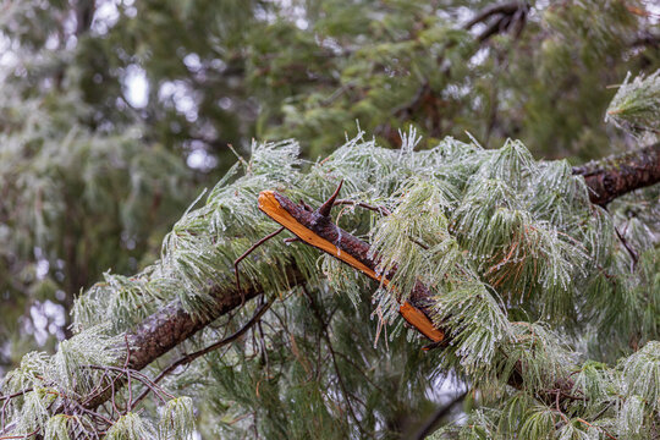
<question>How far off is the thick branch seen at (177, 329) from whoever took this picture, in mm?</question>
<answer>I'd say 1549 mm.</answer>
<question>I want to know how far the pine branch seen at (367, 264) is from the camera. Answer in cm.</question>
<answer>The camera is 140.9 cm from the pine branch seen at (367, 264).</answer>
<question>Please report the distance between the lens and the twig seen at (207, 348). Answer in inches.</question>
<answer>Somewhere near 62.5 in.</answer>
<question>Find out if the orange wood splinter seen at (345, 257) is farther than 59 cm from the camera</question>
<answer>yes</answer>
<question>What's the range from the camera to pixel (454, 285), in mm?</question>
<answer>About 1389 mm.</answer>
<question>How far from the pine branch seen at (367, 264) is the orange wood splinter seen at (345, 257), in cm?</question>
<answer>Roughly 3.0 cm.</answer>
